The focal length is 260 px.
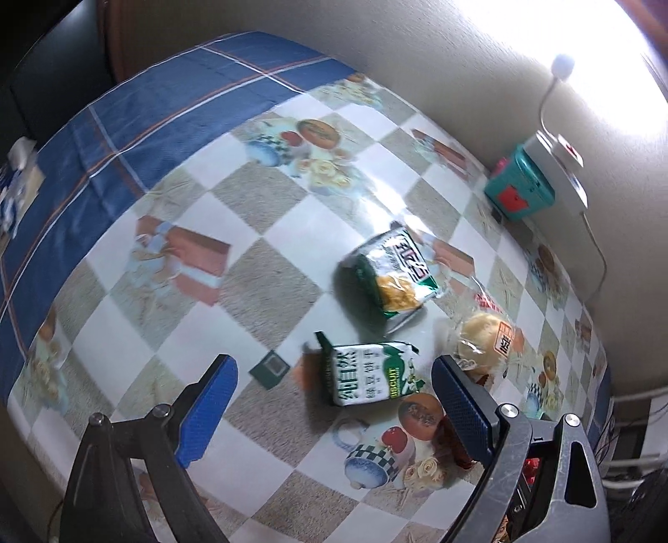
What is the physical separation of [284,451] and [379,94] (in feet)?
1.471

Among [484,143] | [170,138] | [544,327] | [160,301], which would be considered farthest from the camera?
[484,143]

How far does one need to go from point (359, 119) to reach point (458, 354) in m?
0.294

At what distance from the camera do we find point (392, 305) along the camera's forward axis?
7.32 inches

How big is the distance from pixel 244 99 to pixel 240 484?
0.391 m

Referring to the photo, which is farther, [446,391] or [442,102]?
[442,102]

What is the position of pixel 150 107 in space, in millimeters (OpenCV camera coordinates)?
(-232, -229, 202)

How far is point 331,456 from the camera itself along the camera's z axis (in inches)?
6.54

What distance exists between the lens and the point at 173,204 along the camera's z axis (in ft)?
0.603

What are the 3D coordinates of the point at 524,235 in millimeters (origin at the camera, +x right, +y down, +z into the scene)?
(297, -79, 312)

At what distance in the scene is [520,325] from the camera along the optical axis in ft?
0.845

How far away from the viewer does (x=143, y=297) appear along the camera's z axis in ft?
0.521

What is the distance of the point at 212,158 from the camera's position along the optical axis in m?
0.205

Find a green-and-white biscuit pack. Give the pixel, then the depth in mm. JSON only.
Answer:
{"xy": [370, 372], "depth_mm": 167}

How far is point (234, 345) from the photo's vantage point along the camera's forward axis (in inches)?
6.73

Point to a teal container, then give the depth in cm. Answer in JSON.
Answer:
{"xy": [520, 190], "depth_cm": 25.6}

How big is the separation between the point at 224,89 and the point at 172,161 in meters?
0.140

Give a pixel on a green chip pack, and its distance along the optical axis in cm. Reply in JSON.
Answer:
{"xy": [390, 277], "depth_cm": 19.0}

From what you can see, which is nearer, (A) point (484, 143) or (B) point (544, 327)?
(B) point (544, 327)

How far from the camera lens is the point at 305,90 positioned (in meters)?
0.267

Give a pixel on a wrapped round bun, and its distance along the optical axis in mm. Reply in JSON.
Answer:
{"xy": [486, 338], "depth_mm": 182}
